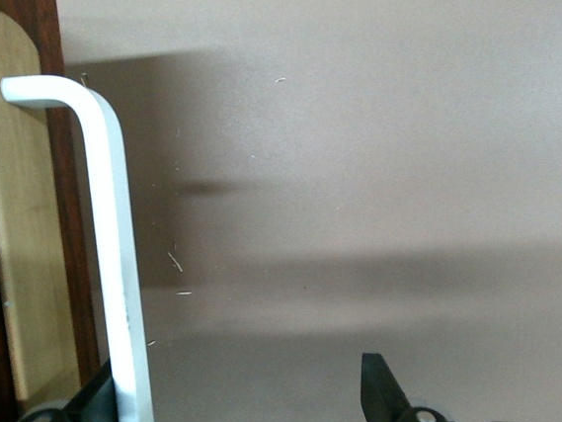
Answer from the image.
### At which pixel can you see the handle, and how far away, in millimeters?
(119, 273), 119 mm

